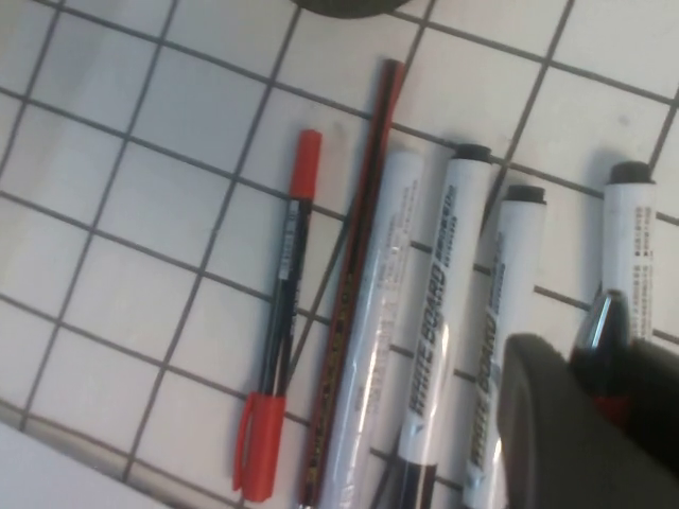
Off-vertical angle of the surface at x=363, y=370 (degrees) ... 86
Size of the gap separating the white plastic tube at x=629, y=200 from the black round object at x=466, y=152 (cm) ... 4.2
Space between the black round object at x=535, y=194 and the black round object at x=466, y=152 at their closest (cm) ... 1.2
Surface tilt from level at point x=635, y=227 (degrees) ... 5
